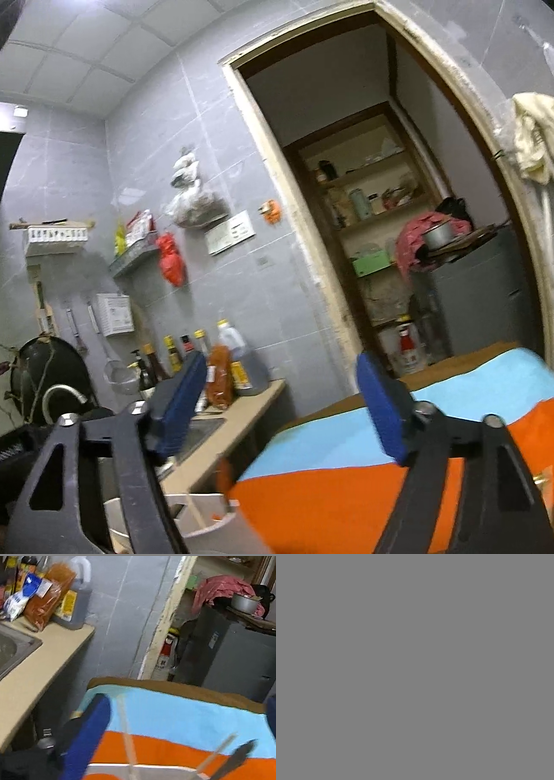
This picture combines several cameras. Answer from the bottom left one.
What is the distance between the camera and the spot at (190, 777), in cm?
Roughly 20.0 centimetres.
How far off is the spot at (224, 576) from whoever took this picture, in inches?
Roughly 63.9 inches.
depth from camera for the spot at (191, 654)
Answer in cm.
Roughly 156.0 centimetres.
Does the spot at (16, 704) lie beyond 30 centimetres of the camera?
Yes.
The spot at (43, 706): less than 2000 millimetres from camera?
Yes.
